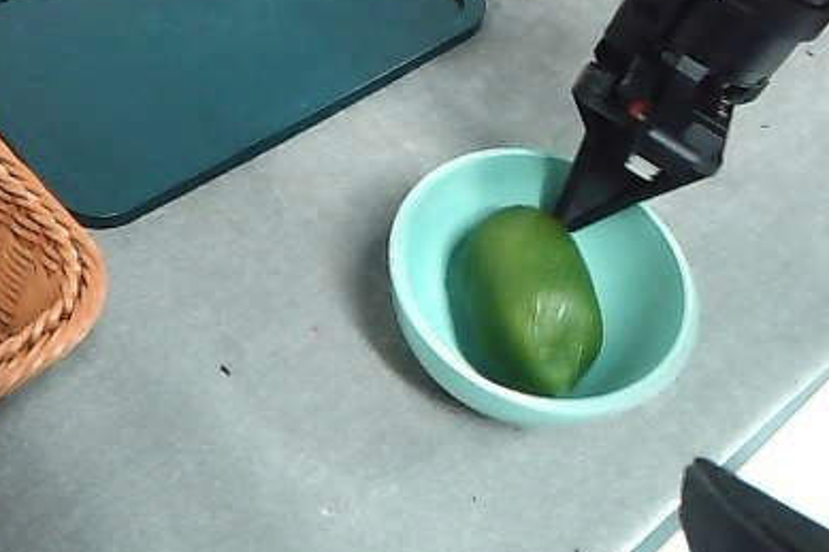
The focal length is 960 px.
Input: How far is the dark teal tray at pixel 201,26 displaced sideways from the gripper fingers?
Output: Left: 0.070 m.
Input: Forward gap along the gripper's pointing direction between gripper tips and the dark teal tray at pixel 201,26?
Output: 0.410 m.
